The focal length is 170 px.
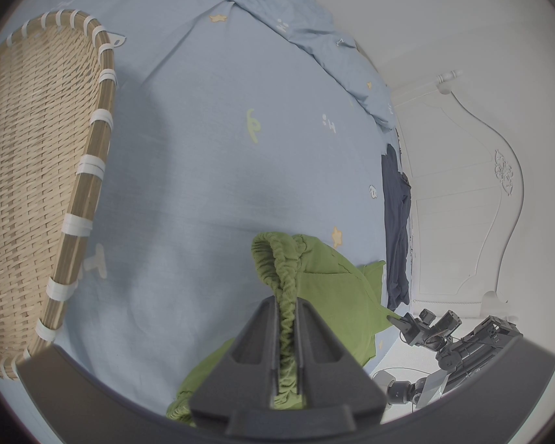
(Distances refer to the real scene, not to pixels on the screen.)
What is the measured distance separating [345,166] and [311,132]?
0.115 m

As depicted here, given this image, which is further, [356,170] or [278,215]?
[356,170]

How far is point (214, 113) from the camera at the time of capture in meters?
0.166

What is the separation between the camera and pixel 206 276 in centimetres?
15.3

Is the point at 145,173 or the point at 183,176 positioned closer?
the point at 145,173

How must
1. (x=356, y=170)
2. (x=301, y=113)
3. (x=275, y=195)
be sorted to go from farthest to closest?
(x=356, y=170) → (x=301, y=113) → (x=275, y=195)

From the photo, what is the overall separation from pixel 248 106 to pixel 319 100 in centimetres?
20.7

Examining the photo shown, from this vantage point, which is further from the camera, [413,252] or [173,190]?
[413,252]

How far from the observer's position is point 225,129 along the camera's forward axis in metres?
0.174

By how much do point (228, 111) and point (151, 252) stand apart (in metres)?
0.176

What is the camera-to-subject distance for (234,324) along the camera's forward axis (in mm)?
164

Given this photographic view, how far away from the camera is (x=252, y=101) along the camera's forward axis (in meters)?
0.200

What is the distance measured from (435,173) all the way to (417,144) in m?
0.214

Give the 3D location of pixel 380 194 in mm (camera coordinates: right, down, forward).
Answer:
(319, -84, 464)

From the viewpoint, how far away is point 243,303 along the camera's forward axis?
17.3cm

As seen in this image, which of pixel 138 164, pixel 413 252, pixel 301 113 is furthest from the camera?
pixel 413 252

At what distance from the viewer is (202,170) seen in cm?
15.7

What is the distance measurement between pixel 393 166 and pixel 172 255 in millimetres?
767

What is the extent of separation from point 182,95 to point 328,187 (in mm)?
256

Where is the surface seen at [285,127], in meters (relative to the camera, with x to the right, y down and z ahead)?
(0.011, -0.143, 0.233)

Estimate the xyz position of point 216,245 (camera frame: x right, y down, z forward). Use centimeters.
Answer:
(-6.0, 2.4, 16.2)

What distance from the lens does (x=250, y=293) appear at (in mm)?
180

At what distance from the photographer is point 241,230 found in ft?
0.591
